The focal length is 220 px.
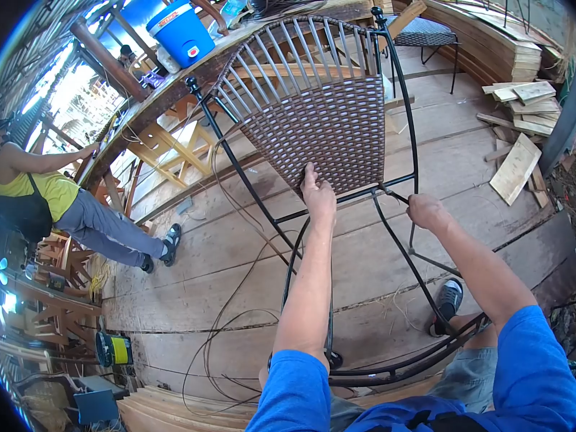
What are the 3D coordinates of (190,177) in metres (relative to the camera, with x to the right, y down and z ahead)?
(-0.720, -0.284, 1.509)

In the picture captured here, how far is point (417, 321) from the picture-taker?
2.280 feet

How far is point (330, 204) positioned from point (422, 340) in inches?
28.76

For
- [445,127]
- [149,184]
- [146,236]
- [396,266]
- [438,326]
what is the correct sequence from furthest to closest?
[149,184] > [146,236] > [445,127] > [396,266] > [438,326]

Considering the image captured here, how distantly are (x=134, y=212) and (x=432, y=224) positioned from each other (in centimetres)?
225.6

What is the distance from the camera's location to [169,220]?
143.7 centimetres

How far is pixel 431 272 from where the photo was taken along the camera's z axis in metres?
0.75

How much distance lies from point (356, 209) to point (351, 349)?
0.63m

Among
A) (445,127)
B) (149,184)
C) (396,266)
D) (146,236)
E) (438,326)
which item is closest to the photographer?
(438,326)

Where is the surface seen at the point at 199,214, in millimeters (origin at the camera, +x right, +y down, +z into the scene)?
(-561, -15, 1329)

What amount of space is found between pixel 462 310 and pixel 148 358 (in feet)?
6.03

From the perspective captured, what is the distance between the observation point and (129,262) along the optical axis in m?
1.21

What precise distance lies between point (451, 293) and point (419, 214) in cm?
55.0

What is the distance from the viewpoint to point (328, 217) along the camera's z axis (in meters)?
0.40

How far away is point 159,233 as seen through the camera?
4.674 ft

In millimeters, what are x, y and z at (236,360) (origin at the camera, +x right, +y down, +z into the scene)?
(-260, 698, 885)

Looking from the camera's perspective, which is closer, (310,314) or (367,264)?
(310,314)

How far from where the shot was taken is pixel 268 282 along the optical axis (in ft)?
3.28

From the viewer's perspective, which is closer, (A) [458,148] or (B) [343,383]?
(B) [343,383]

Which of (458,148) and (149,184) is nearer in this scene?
(458,148)

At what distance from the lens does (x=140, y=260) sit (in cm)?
128.8

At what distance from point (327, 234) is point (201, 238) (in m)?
1.02

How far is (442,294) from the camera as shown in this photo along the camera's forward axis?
683 millimetres
